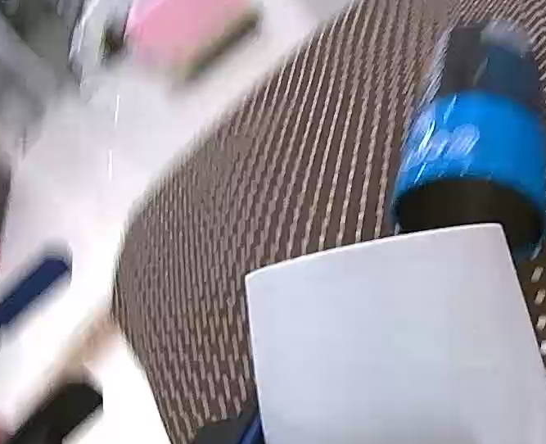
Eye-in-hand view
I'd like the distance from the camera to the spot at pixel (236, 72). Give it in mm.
About 2645mm.
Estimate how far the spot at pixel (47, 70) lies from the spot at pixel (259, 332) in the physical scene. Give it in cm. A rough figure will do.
approx 455cm
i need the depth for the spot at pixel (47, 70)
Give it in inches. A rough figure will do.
Close to 156in.
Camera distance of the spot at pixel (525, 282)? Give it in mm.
Approximately 210mm.
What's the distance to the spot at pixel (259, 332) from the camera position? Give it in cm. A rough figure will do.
10cm from the camera.
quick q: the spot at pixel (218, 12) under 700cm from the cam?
yes
